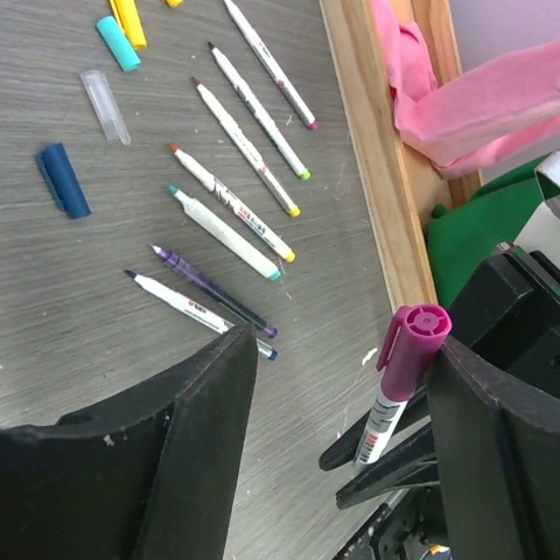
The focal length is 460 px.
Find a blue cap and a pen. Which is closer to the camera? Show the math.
Blue cap: at (54, 162), depth ≈ 25.0 cm
Pen: at (194, 207), depth ≈ 32.0 cm
Comparison: 25.0 < 32.0
Answer: blue cap
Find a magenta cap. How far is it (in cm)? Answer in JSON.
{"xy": [419, 329], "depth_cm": 11.8}
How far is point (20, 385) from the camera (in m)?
0.235
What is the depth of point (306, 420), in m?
0.399
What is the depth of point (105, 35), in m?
0.284
